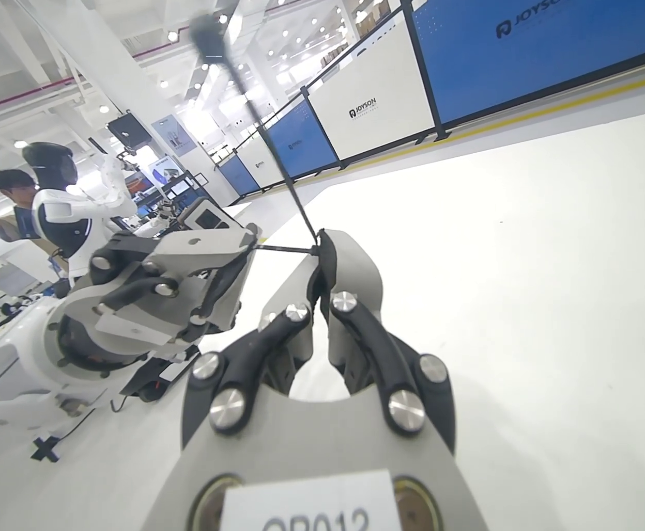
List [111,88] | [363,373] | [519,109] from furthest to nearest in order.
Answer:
[111,88]
[519,109]
[363,373]

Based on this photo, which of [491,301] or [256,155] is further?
[256,155]

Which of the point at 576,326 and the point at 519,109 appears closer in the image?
the point at 576,326

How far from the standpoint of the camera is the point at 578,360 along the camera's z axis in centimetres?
15.5

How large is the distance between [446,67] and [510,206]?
227.2 cm

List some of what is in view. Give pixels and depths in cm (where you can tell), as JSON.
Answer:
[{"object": "zip tie", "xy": [280, 166]}, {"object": "desk", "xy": [508, 299], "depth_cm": 20.7}]

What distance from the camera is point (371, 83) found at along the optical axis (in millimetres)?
2164

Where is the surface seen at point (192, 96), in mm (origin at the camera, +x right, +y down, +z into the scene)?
(-2592, -3404, 4488)

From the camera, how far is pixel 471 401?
17.7 cm

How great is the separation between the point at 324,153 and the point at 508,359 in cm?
341.8

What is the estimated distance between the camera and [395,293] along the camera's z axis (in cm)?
28.7

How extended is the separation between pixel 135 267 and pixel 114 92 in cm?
408.4

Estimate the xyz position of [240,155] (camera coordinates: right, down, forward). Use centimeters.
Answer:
(-145.7, -199.3, 403.1)

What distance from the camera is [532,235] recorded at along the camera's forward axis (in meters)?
0.237

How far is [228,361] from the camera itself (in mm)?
77

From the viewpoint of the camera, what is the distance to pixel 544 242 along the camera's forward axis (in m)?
0.223

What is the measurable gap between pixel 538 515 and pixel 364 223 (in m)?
0.388

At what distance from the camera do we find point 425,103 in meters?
2.023
